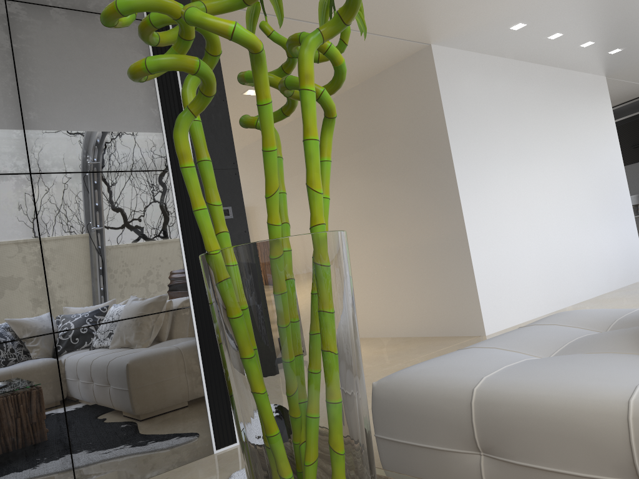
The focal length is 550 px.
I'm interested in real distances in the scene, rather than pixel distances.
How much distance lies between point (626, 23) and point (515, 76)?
1187 mm

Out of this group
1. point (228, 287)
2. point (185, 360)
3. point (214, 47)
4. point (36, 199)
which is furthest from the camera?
point (185, 360)

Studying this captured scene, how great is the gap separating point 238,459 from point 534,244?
14.3 ft

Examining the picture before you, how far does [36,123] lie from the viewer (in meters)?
2.72

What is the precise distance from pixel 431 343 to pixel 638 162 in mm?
6724

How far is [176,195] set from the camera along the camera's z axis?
3131 mm

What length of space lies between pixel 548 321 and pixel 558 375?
0.98m

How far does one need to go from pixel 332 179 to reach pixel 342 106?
2.90ft

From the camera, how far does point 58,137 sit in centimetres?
278

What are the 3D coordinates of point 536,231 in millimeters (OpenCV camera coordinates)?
(2401, -86, 6128)

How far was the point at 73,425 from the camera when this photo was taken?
2626 millimetres

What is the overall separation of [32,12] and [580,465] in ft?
10.0

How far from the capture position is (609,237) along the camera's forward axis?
718 cm

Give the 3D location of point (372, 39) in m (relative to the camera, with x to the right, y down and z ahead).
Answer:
(0.49, -1.84, 5.10)

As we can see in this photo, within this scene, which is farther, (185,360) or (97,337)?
(185,360)

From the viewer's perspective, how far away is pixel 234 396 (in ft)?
2.28

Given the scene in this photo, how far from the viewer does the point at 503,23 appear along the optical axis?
5.25 meters

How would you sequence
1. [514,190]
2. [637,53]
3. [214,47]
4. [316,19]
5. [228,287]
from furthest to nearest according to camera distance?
[637,53], [514,190], [316,19], [214,47], [228,287]

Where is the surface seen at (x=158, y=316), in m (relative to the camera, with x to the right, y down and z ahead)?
(-0.86, 0.41, 2.95)

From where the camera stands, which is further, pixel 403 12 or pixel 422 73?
pixel 422 73

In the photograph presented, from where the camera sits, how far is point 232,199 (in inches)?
132

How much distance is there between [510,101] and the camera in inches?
244

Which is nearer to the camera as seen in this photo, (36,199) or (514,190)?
(36,199)
